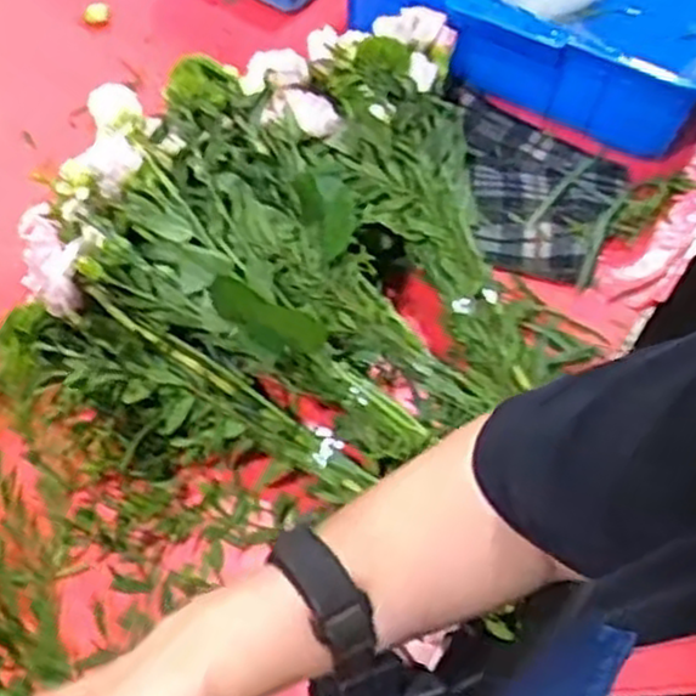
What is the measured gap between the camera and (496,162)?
955 mm

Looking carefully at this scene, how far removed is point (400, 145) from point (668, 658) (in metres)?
0.612

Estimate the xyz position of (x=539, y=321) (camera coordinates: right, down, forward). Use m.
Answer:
(0.175, -0.026, 0.846)

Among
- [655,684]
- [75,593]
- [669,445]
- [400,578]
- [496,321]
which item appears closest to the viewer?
[655,684]

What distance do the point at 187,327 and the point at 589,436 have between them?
1.323 ft

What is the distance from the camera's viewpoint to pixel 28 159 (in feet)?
3.139

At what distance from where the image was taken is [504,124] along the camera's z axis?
985mm

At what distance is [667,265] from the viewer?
0.907 meters

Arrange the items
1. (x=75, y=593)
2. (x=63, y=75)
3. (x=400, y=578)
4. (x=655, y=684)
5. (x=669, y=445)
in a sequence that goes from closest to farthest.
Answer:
(x=655, y=684) < (x=669, y=445) < (x=400, y=578) < (x=75, y=593) < (x=63, y=75)

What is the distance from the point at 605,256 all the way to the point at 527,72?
21.4cm

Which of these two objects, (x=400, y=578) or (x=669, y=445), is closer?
(x=669, y=445)

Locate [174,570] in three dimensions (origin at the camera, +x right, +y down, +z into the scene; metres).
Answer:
(-0.140, 0.178, 0.717)

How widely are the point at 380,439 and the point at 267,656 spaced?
317mm

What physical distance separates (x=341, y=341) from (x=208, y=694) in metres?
0.360

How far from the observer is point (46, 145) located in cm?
97.1

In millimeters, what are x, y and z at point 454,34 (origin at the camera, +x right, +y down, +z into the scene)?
(111, -326, 920)

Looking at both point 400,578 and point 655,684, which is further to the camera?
point 400,578

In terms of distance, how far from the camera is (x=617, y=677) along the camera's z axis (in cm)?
30.1

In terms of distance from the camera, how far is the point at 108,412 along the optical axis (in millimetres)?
712

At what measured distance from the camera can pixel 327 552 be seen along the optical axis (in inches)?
16.52

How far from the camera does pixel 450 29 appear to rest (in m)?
0.921

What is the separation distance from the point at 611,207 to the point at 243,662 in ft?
2.146
